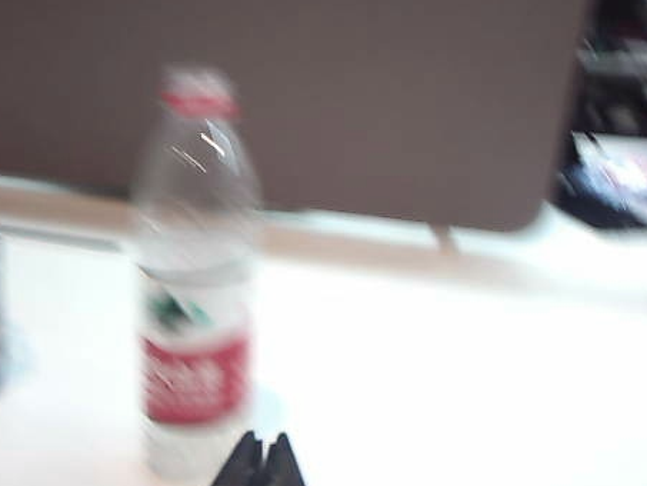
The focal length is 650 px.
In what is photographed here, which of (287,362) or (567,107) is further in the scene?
(567,107)

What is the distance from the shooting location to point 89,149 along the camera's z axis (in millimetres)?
794

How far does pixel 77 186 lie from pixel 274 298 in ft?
1.325

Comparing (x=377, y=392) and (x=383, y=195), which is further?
(x=383, y=195)

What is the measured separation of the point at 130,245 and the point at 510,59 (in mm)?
425

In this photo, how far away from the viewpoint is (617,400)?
1.509ft

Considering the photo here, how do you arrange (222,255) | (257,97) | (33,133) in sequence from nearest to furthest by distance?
(222,255) < (257,97) < (33,133)

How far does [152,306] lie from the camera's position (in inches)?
13.02

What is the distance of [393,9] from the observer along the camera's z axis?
2.047ft

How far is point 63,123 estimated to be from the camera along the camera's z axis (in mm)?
790

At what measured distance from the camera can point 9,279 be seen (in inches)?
23.59

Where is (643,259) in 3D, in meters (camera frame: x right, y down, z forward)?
(0.351, 0.018, 0.714)

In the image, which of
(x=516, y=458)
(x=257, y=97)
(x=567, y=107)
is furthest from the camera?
(x=257, y=97)

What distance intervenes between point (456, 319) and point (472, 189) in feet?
0.563

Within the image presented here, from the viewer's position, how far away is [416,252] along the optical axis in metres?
0.704

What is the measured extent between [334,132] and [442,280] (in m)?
0.196

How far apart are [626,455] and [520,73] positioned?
0.359m

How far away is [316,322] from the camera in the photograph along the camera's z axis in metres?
0.546

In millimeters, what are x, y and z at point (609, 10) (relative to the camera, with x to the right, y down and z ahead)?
(1523, -1237, 3405)

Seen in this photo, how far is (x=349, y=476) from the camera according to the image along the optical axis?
1.241ft

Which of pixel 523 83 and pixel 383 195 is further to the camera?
pixel 383 195

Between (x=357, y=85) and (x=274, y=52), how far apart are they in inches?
3.75

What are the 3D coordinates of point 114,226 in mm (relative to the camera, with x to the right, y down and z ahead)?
(-233, -19, 728)
